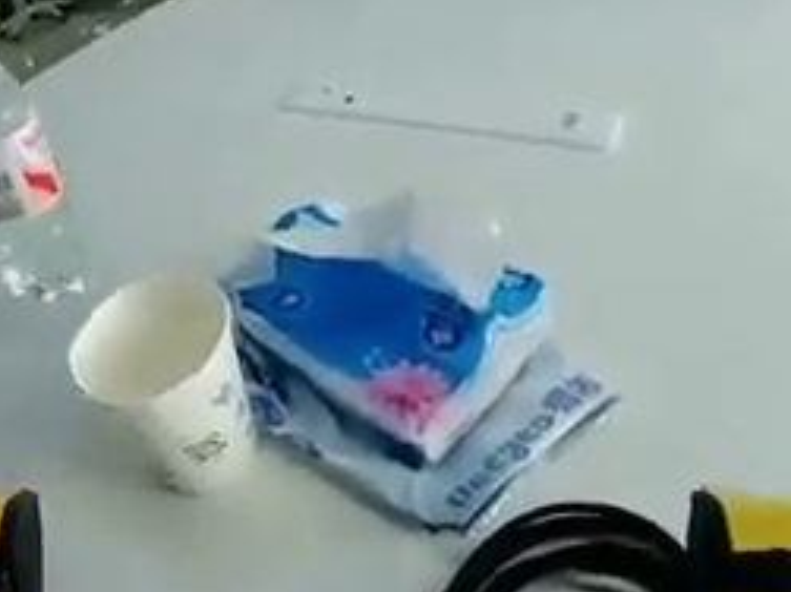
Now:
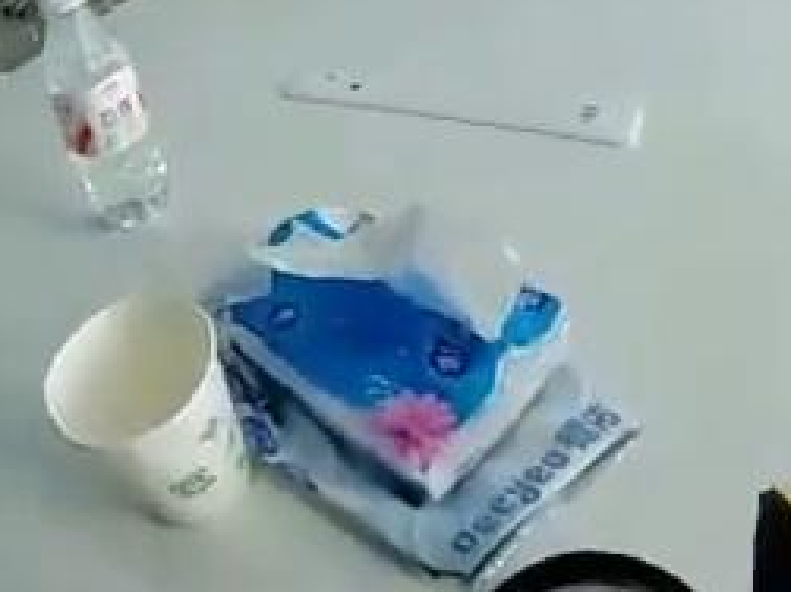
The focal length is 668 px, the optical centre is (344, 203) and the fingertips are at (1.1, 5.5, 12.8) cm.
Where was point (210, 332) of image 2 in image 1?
[224, 303]
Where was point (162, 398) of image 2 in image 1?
[181, 359]
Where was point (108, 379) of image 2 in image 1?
[131, 343]
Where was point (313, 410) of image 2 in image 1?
[316, 383]
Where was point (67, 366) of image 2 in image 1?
[92, 334]
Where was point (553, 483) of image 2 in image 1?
[540, 442]
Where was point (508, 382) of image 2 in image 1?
[497, 348]
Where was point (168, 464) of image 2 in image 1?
[184, 427]
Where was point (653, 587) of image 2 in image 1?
[637, 535]
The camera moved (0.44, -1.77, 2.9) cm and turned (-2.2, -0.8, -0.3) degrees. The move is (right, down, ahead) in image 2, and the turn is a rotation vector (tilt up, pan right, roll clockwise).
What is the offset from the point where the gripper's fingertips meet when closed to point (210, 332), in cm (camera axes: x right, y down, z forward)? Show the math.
Same point in image 1: (224, 303)
Lens distortion: small
With the camera's turn undone = (224, 303) rotated by (2.2, 0.8, 0.3) degrees = (234, 276)
Disparity in y = 276 - 332 = -56 px
Pixels from centre = 276 - 203 = 73 px
Depth = (focal length * move down - pixels from centre * move ahead) / disparity = (668 * (-1.77) - 73 * 2.9) / (-56) = (-1182.36 - 211.7) / (-56) = -1394.06 / (-56) = 24.9 cm
Right of the camera: about -5.1 cm
Down from the camera: about 5.0 cm
From the fingertips = (right, down, depth) - fingertips = (-5.1, 5.0, 24.9) - (1.1, 5.5, 12.8) = (-6.2, -0.5, 12.1) cm
Between the fingers? no
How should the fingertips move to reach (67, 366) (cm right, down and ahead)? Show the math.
Same point in image 1: (92, 334)
Lens distortion: too large to triangulate
Depth: about 26.0 cm
Right of the camera: about -11.8 cm
Down from the camera: about 7.0 cm
From the fingertips = (right, down, depth) - fingertips = (-11.8, 7.0, 26.0) - (1.1, 5.5, 12.8) = (-12.9, 1.5, 13.2) cm
Between the fingers? no
